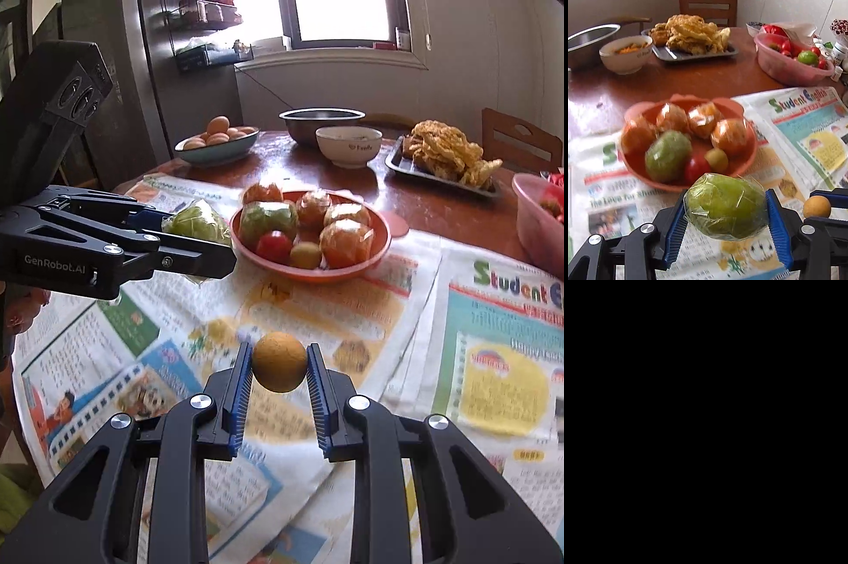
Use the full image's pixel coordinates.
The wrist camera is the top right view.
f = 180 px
Prompt: 2 cm: is the wrapped green fruit near (667, 157) wider than that?
Options: No | Yes
Response: Yes

Prompt: What's the depth to the white bowl near (626, 55)?
Options: 17.7 cm | 26.0 cm | 12.0 cm | 38.1 cm
Response: 26.0 cm

